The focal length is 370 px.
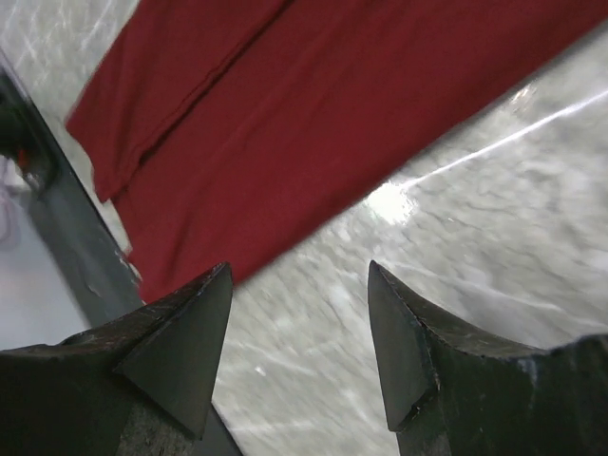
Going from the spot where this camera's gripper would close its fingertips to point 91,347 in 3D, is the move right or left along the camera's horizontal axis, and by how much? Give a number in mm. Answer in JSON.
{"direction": "left", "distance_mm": 35}

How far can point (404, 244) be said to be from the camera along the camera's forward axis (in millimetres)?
214

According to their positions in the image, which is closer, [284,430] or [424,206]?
[424,206]

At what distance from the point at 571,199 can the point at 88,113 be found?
408 millimetres

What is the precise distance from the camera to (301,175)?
0.800ft

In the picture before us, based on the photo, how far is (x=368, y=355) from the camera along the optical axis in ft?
0.769

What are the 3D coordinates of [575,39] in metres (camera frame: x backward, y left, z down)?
(-0.156, -0.112, -0.079)

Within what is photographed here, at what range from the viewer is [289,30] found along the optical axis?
0.783 feet

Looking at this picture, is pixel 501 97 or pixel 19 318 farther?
pixel 19 318

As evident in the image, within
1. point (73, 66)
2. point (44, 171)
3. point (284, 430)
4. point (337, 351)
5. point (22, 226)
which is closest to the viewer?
point (337, 351)

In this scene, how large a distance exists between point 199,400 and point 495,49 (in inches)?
7.50

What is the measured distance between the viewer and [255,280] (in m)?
0.283

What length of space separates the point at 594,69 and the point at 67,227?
1.645 feet

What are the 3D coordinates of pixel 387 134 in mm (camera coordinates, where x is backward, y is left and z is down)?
(-208, -42, -51)

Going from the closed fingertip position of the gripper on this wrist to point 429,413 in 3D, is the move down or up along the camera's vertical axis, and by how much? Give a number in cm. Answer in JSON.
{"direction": "down", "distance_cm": 1.7}

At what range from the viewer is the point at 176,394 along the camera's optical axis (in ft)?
0.294

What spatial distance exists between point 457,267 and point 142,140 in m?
0.287

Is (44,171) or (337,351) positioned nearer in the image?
(337,351)

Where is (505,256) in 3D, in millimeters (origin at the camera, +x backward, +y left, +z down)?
(-185, -97, 15)

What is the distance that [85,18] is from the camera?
1.248ft

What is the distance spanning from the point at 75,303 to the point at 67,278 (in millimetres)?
32

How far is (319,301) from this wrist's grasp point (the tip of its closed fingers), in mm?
107

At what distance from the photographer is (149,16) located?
1.032 feet

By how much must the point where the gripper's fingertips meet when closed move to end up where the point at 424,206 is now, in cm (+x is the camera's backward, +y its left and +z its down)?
(-5.6, -6.7, -2.9)

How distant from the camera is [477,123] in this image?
0.186 m

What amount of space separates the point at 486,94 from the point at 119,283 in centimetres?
37.7

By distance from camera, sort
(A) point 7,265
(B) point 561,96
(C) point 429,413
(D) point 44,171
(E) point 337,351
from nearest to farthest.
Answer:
(C) point 429,413 < (B) point 561,96 < (E) point 337,351 < (D) point 44,171 < (A) point 7,265
